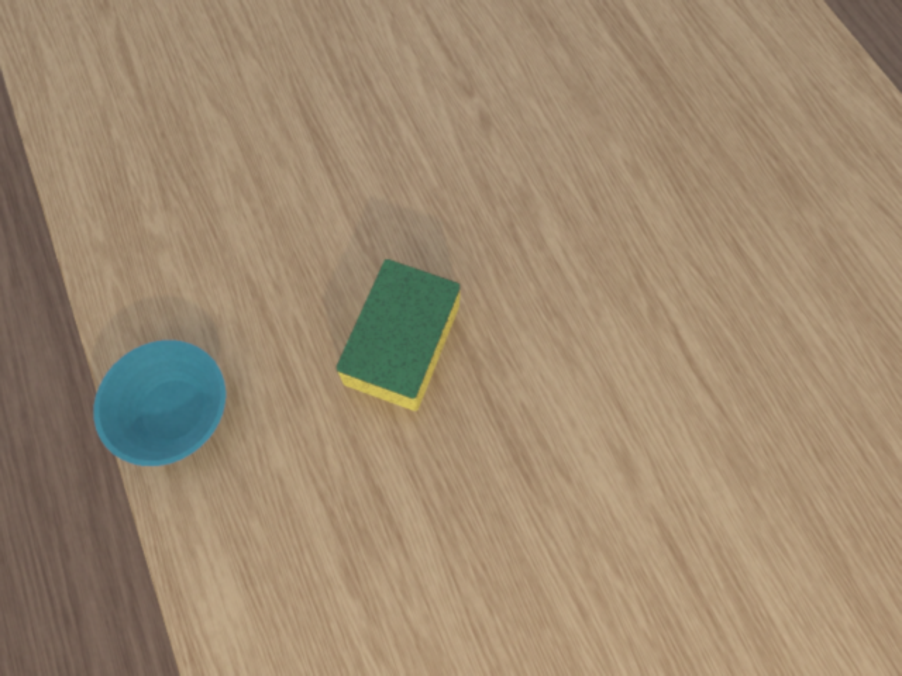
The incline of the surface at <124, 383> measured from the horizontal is 50 degrees.
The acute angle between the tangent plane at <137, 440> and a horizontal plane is 49 degrees.
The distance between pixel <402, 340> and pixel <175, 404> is 171 mm.
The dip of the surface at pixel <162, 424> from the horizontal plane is 0 degrees.
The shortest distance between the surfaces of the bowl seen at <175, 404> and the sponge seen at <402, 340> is 78 mm.
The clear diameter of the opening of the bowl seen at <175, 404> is 82 mm.
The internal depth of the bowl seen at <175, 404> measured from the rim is 23 mm.
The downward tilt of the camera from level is 70 degrees.
